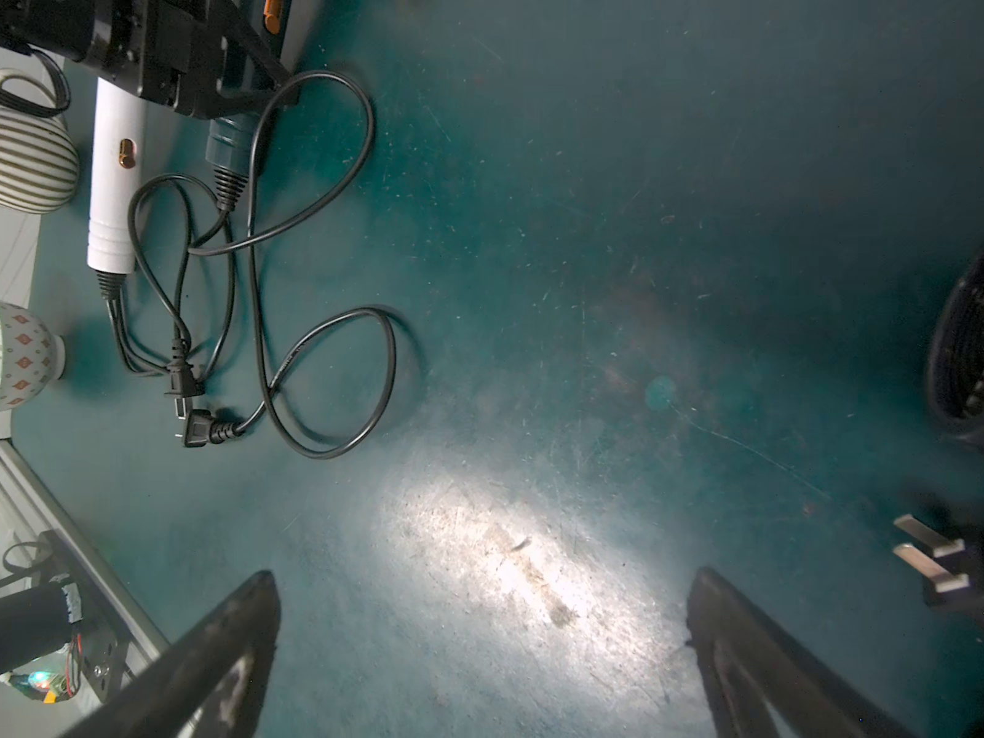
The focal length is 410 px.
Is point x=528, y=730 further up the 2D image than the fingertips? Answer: No
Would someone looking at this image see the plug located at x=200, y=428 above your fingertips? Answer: Yes
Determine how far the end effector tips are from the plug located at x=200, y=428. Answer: About 31.9cm
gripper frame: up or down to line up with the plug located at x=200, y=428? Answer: Down
